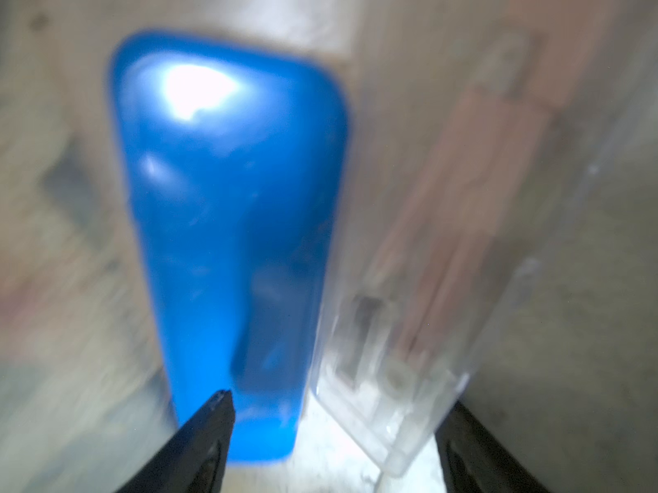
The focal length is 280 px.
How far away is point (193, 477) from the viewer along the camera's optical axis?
0.234 ft

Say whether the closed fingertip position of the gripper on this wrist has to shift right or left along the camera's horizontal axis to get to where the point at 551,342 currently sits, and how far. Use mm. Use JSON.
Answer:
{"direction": "right", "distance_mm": 56}

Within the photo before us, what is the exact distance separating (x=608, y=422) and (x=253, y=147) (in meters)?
0.109

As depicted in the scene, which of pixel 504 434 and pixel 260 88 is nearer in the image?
pixel 260 88

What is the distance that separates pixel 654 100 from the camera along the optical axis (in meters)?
0.052

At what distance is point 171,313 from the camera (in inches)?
3.76

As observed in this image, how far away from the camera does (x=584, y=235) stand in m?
0.063

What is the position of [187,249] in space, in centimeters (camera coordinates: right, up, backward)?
(-4.2, -0.1, -8.5)

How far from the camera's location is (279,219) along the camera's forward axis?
0.080m

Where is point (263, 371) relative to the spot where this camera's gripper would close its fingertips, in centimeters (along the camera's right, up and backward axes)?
(-3.0, 0.6, -1.2)

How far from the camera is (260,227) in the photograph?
8.1 cm

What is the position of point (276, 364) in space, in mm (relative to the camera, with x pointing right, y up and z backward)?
(-20, -42, -105)

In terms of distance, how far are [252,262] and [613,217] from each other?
91 millimetres

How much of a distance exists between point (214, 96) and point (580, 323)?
0.340 ft

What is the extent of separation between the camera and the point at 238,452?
131 millimetres

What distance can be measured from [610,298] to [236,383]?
11.9cm

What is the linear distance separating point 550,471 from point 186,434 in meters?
0.103

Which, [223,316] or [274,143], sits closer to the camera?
[274,143]

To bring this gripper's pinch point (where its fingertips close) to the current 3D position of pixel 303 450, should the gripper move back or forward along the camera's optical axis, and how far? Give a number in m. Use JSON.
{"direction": "forward", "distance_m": 0.040}

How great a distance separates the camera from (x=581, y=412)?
0.228ft

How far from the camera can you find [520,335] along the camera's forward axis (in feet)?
0.260

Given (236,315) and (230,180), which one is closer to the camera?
(230,180)

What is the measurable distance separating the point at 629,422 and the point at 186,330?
0.414 ft

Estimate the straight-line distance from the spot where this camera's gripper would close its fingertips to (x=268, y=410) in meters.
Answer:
0.040

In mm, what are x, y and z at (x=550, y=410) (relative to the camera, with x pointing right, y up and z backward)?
(63, -43, -75)
